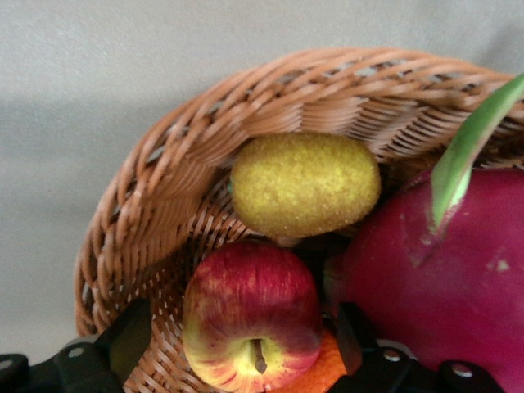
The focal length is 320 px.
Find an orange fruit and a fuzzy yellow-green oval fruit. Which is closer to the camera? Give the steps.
Orange fruit: pixel (319, 375), depth ≈ 15.6 cm
Fuzzy yellow-green oval fruit: pixel (304, 185), depth ≈ 12.1 cm
Compare the depths: 12.1 < 15.6
Closer to the camera: fuzzy yellow-green oval fruit
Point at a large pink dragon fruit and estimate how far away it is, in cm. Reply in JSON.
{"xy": [442, 286], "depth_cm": 10.3}
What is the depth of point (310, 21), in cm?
16.3
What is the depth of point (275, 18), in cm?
16.2
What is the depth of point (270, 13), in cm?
16.2
